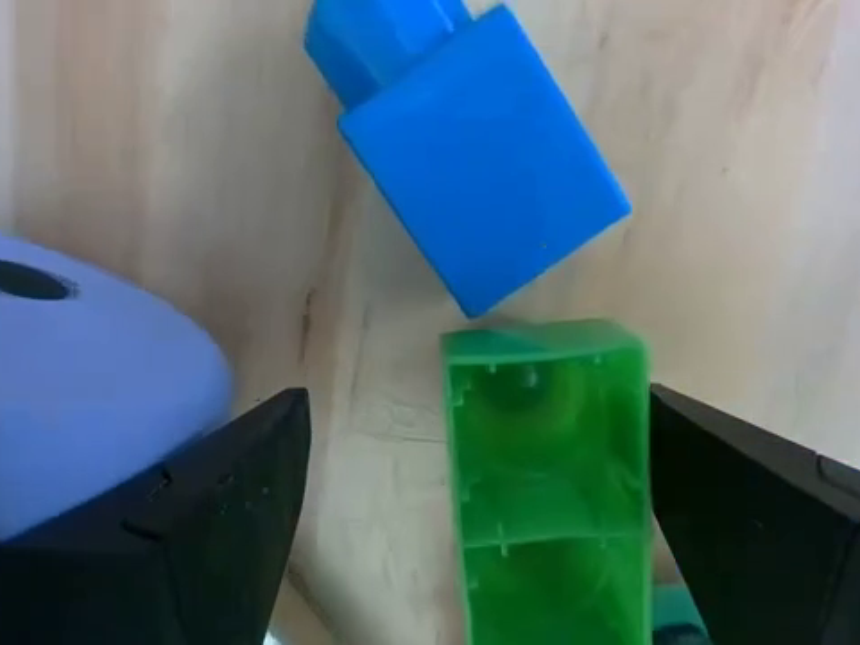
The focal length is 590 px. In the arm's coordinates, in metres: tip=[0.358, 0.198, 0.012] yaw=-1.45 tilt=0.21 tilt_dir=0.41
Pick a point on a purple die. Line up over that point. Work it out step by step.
Purple die: pixel (4, 395)
Where the gripper would land: (484, 421)
Offset right in the picture: about -0.055 m
Offset up in the picture: about 0.017 m
Picture right, in the arm's axes = (cos(yaw), sin(yaw)) = (cos(-1.45), sin(-1.45)) = (0.121, -0.993)
Picture up, in the arm's axes = (-sin(yaw), cos(yaw)) = (0.993, 0.121)
Move = offset right * picture right + offset up * picture up = -0.055 * (0.121, -0.993) + 0.017 * (0.993, 0.121) = (0.010, 0.057) m
Goal = tip + move = (0.358, 0.198) + (0.010, 0.057) = (0.368, 0.255) m
Length of the move = sqrt(0.010^2 + 0.057^2) = 0.058 m
Already lined up (within 0.02 m)? 0.058 >= 0.02, so no
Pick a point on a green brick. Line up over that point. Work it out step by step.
Green brick: pixel (549, 475)
Where the gripper would land: (484, 421)
Offset right in the picture: about 0.010 m
Offset up in the picture: about -0.005 m
Picture right, in the arm's axes = (cos(yaw), sin(yaw)) = (cos(-1.45), sin(-1.45)) = (0.121, -0.993)
Picture up, in the arm's axes = (-sin(yaw), cos(yaw)) = (0.993, 0.121)
Move = offset right * picture right + offset up * picture up = 0.010 * (0.121, -0.993) + (-0.005) * (0.993, 0.121) = (-0.004, -0.011) m
Goal = tip + move = (0.358, 0.198) + (-0.004, -0.011) = (0.354, 0.187) m
Length of the move = sqrt((-0.004)^2 + (-0.011)^2) = 0.012 m
Already lined up (within 0.02 m)? 0.012 < 0.02, so yes
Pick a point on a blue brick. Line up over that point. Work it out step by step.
Blue brick: pixel (468, 153)
Where the gripper would land: (484, 421)
Offset right in the picture: about -0.003 m
Offset up in the picture: about 0.047 m
Picture right, in the arm's axes = (cos(yaw), sin(yaw)) = (cos(-1.45), sin(-1.45)) = (0.121, -0.993)
Picture up, in the arm's axes = (-sin(yaw), cos(yaw)) = (0.993, 0.121)
Move = offset right * picture right + offset up * picture up = -0.003 * (0.121, -0.993) + 0.047 * (0.993, 0.121) = (0.046, 0.009) m
Goal = tip + move = (0.358, 0.198) + (0.046, 0.009) = (0.404, 0.207) m
Length of the move = sqrt(0.046^2 + 0.009^2) = 0.047 m
Already lined up (within 0.02 m)? 0.047 >= 0.02, so no
